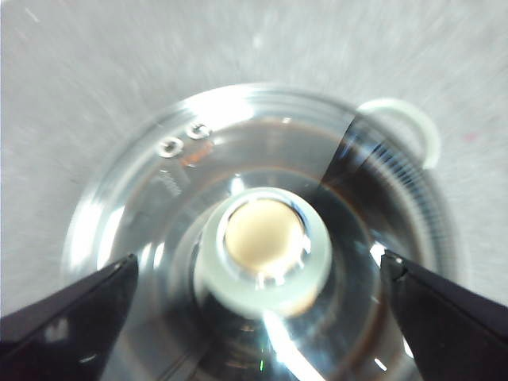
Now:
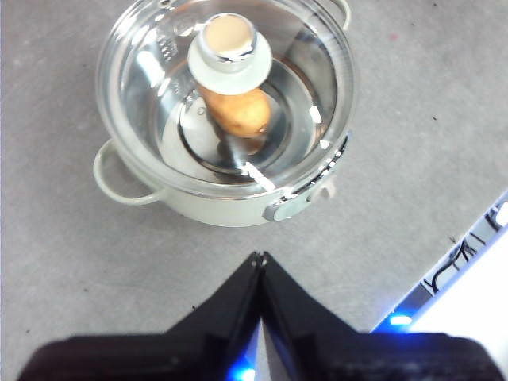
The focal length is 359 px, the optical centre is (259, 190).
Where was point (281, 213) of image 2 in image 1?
out of view
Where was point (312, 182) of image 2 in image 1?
out of view
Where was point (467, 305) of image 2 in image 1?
out of view
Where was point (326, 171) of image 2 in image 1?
out of view
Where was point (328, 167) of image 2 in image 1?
out of view
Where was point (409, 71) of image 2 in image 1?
[495, 185]
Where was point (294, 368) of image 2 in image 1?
on the gripper
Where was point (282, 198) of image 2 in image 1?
out of view
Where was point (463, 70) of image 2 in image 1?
out of view
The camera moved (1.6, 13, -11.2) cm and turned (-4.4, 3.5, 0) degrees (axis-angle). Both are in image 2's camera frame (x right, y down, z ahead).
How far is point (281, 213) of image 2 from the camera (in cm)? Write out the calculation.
In image 1: out of view, so can't triangulate
Depth ~ 35.8 cm
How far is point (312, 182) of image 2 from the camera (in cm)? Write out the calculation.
In image 1: out of view, so can't triangulate
Depth ~ 33.4 cm
